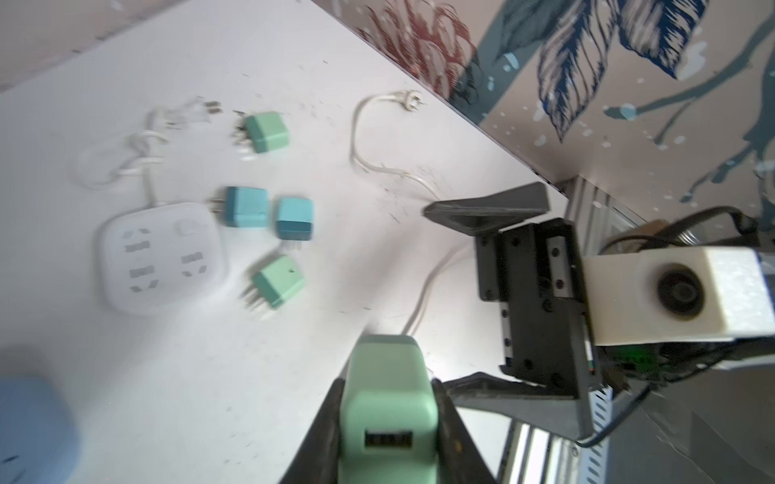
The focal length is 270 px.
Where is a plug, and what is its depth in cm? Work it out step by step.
Position in the image: (278, 281)
Endpoints: (247, 306), (297, 267)
Apparent size = sqrt((297 - 247)^2 + (306 - 267)^2) = 63 px
Actual size ≈ 6.9 cm
Distance from the camera = focal length * actual size / apparent size = 270 * 6.9 / 63 = 29.6 cm
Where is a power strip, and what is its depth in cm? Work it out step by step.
Position in the image: (162, 257)
Endpoints: (149, 209), (173, 309)
Apparent size = sqrt((173 - 149)^2 + (309 - 209)^2) = 103 px
Actual size ≈ 10.1 cm
Distance from the camera = focal length * actual size / apparent size = 270 * 10.1 / 103 = 26.5 cm
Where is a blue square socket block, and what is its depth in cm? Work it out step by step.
Position in the image: (294, 209)
Endpoints: (293, 240), (296, 198)
Apparent size = sqrt((296 - 293)^2 + (240 - 198)^2) = 42 px
Actual size ≈ 4.8 cm
Distance from the camera = focal length * actual size / apparent size = 270 * 4.8 / 42 = 30.9 cm
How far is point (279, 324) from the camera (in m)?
0.309
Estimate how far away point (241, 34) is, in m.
0.430
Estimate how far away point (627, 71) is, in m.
0.391
